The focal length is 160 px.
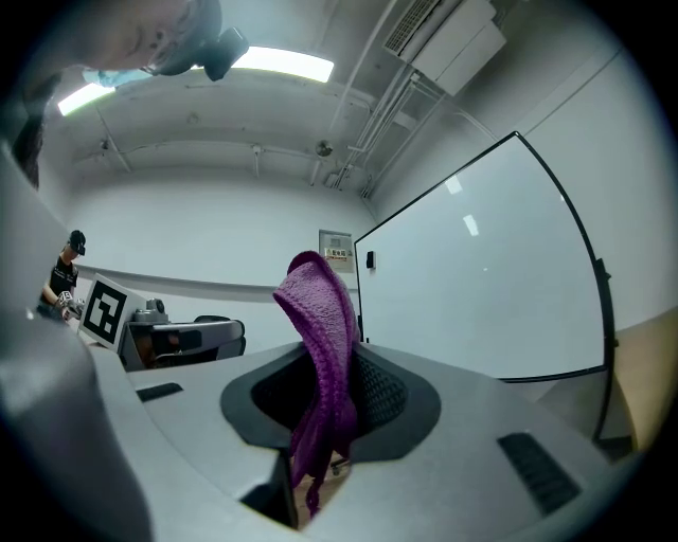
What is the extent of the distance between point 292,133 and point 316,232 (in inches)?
52.51

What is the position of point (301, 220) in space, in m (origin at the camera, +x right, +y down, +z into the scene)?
(-0.407, -0.547, 1.963)

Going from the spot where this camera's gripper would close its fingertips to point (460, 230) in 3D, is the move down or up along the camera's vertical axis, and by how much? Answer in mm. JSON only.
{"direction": "up", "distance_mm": 198}

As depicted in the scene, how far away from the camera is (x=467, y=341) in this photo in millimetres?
484

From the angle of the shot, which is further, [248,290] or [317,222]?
[317,222]

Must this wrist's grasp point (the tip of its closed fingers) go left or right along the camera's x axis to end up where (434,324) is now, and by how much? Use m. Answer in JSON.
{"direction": "right", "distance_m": 0.466}

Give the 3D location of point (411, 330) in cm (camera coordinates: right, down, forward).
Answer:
(39.6, 34.1, 72.8)

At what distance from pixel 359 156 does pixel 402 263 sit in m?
1.813

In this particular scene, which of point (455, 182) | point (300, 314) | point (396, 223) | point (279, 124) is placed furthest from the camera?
point (279, 124)

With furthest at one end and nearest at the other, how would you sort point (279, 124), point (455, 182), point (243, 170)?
point (243, 170)
point (279, 124)
point (455, 182)

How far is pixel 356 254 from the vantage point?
48.75 inches

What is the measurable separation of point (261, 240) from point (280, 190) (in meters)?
0.809

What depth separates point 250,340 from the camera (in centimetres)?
145.0

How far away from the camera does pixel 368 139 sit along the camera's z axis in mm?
1637

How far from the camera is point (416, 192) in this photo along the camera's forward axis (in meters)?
1.633

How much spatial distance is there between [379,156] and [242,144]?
1833mm

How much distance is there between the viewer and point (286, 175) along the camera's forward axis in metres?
2.133

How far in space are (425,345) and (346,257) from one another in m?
1.501

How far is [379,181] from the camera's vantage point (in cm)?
221.9

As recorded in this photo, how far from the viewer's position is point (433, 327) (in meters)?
0.628

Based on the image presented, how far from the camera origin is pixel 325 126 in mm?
1630

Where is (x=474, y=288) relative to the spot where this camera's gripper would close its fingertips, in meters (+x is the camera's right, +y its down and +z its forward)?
(0.559, 0.044, 0.397)

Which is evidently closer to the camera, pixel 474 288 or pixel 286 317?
pixel 474 288

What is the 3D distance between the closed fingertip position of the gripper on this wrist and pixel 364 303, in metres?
1.019

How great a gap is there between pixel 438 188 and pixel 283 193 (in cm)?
188.5

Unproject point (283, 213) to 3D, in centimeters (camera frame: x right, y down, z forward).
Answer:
(-63.0, -63.6, 191.0)
